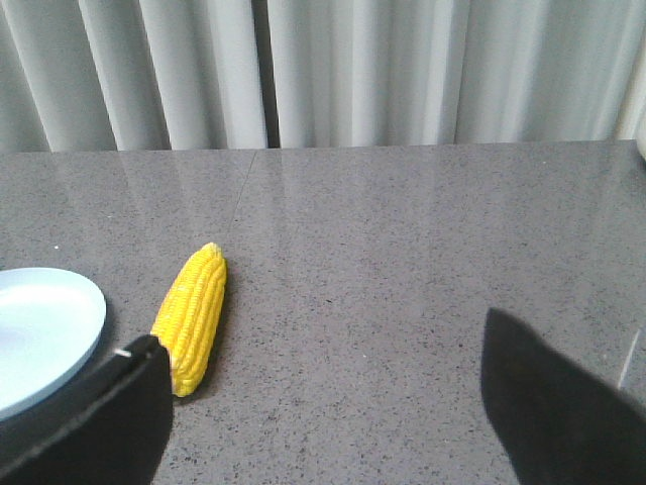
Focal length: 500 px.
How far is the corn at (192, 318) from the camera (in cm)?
41.4
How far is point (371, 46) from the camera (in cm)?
70.9
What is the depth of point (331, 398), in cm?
38.5
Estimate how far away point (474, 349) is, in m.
0.422
